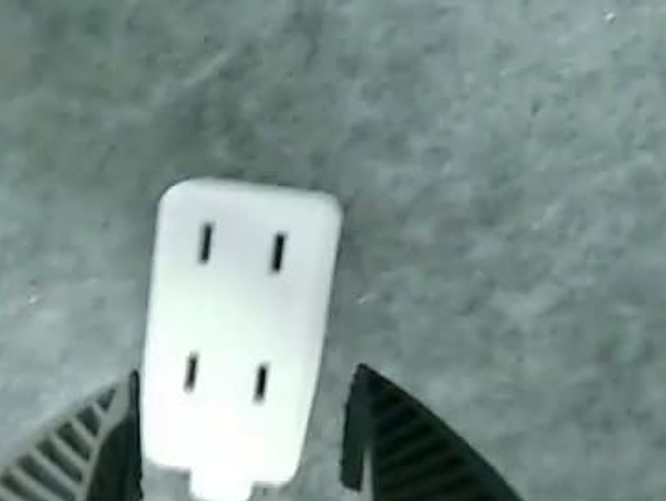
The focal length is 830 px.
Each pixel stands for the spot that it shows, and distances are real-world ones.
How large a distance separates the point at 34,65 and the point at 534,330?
103 millimetres

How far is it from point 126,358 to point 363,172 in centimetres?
5.8

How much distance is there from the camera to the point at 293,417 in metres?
0.153

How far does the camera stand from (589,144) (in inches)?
5.91

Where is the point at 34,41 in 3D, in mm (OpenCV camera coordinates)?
(-52, -37, 141)

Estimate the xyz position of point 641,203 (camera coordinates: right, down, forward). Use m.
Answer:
(0.053, -0.008, 0.154)

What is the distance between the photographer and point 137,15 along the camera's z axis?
140mm

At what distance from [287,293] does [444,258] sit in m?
0.030

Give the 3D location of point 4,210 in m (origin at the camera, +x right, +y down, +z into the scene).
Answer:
(-0.061, -0.007, 0.150)

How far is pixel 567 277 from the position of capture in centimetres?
15.8

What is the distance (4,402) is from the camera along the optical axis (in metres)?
0.160

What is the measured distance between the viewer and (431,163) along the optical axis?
0.489ft

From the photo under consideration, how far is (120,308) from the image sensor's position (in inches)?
6.14

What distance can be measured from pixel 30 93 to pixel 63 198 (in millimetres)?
20

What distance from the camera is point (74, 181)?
14.9 cm

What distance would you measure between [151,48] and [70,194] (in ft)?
0.101

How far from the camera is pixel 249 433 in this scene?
154mm

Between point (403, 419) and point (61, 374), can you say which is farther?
point (61, 374)

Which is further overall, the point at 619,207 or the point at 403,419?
the point at 619,207

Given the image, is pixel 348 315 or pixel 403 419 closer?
pixel 403 419

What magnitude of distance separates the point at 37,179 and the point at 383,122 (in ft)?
0.208
